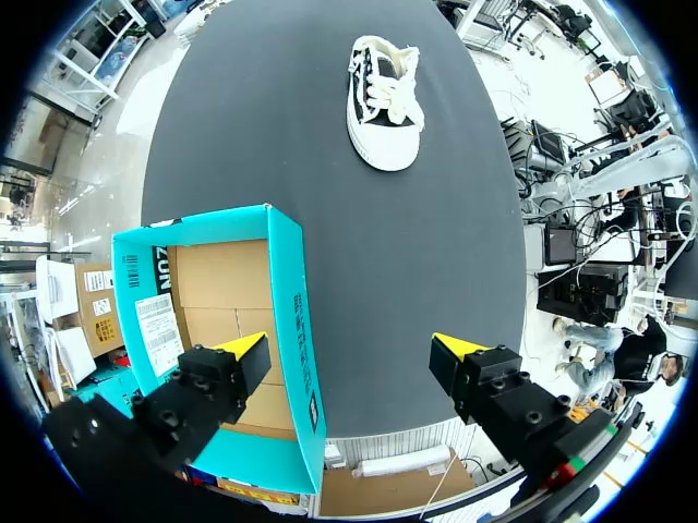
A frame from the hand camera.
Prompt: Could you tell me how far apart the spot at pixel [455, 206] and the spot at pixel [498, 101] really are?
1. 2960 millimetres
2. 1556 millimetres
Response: 2. 1556 millimetres

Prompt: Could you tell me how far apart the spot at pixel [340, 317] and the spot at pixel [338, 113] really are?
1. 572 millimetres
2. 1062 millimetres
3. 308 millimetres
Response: 3. 308 millimetres

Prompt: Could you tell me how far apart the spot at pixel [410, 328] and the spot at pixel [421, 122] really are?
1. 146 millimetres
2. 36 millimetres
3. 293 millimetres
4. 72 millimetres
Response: 3. 293 millimetres

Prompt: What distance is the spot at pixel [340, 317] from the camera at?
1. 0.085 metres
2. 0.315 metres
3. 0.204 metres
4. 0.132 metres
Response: 2. 0.315 metres

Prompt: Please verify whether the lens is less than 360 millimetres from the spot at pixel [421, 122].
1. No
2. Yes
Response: 2. Yes

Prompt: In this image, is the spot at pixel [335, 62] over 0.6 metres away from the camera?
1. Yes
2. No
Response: 2. No

